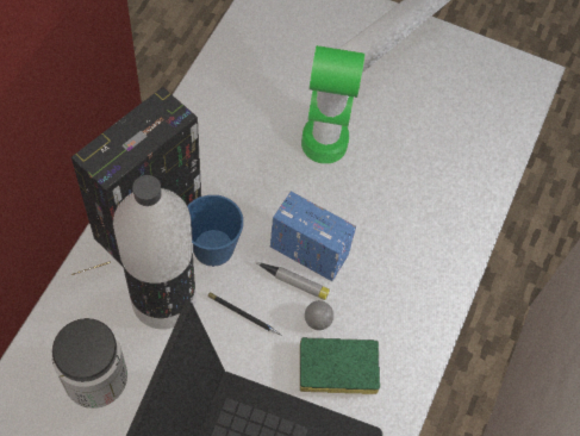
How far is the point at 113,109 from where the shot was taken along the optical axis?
2.069m

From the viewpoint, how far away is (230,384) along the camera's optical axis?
1.216 meters

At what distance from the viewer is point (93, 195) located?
3.799 feet

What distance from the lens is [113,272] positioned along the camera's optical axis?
4.237ft

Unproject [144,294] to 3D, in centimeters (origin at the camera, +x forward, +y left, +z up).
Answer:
(115.8, 18.0, -9.5)

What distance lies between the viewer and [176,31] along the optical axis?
2.515 metres

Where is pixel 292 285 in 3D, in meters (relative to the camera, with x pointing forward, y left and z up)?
(1.289, -0.003, -0.092)

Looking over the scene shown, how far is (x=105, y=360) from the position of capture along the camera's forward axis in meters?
1.111

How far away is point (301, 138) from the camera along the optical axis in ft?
4.555

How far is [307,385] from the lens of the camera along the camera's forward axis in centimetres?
120.8

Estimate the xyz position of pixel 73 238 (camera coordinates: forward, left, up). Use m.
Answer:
(2.167, 0.505, -0.049)

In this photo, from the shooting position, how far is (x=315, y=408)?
1.208 metres
